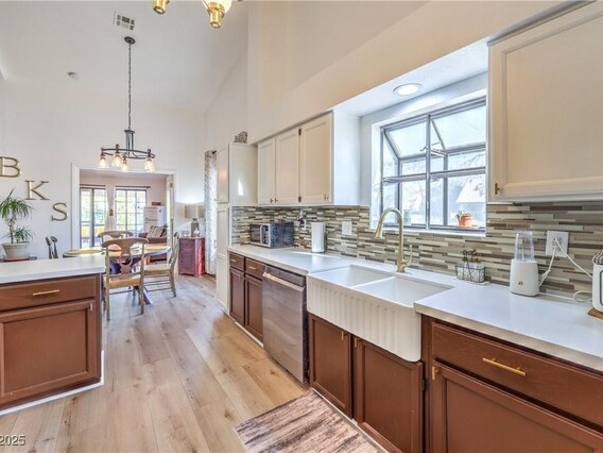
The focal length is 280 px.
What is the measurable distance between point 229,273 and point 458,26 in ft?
9.78

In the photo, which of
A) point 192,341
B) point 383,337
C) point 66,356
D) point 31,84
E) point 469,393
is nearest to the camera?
point 469,393

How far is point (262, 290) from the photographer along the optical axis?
8.56ft

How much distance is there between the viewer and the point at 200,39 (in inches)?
170

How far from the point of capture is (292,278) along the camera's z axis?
2.17 metres

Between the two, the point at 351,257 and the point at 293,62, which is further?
the point at 293,62

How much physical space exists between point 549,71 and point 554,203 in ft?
2.07

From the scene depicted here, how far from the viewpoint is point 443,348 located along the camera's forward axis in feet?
4.01

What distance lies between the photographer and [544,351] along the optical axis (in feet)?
3.02

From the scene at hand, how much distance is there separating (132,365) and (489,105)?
10.4ft

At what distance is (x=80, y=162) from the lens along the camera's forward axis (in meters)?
5.22

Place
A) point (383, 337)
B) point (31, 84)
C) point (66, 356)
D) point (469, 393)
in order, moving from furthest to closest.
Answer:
1. point (31, 84)
2. point (66, 356)
3. point (383, 337)
4. point (469, 393)

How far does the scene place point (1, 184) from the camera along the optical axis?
467 cm

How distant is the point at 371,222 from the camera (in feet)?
8.06

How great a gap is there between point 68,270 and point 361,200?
228cm

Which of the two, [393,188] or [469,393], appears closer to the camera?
[469,393]

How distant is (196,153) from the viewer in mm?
6286

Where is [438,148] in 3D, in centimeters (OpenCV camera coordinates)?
(103, -58, 210)

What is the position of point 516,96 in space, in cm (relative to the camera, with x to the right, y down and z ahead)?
(98, -59, 128)

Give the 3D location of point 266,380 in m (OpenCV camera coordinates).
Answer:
(-0.27, 1.22, 2.24)

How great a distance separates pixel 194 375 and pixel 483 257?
7.52 feet

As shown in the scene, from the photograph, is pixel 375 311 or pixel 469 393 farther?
pixel 375 311

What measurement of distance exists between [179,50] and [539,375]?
558 cm
